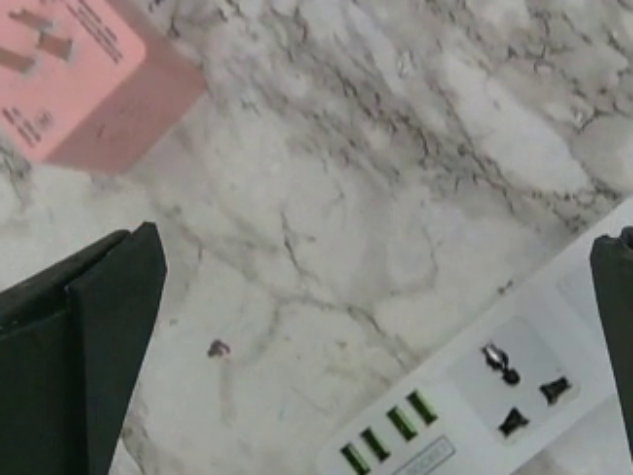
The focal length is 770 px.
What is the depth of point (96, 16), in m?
0.27
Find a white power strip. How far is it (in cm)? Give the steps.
Pixel: (513, 382)
Endpoints: (477, 321), (564, 431)
Size in the image = √((564 - 477)² + (431 - 321)²) = 140 px
True size ≈ 4.8 cm
Distance from the camera = focal length × true size / size in the image = 770 × 4.8 / 140 = 26.4 cm
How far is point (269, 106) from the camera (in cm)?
32.2
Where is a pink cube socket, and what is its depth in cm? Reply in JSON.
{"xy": [63, 61], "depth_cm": 27.3}
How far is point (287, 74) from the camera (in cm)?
32.2
